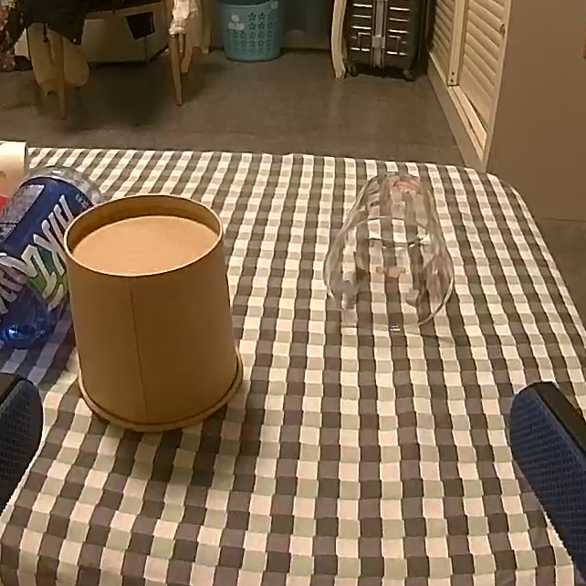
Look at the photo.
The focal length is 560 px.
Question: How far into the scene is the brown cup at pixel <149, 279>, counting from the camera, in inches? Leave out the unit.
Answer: 8.8

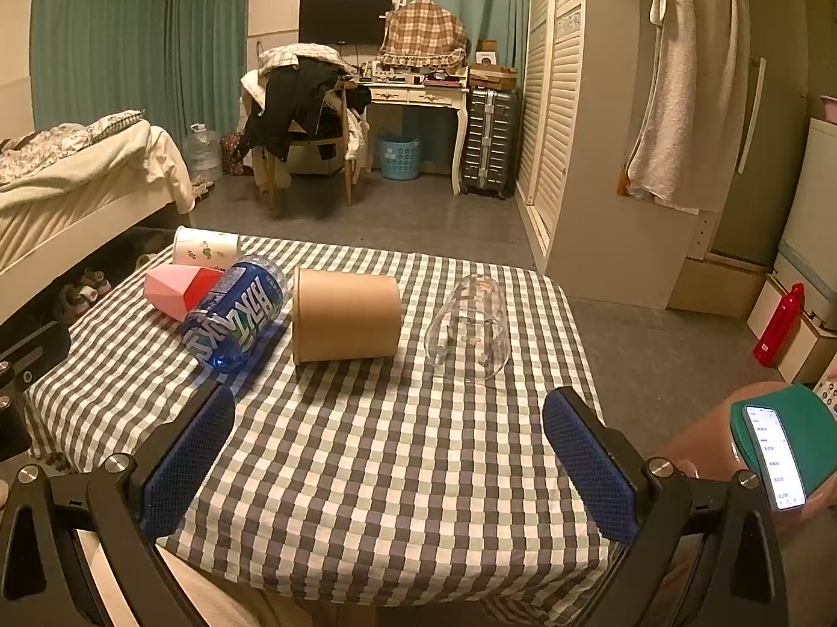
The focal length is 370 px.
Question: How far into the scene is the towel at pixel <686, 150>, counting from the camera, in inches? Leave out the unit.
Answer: 36.0

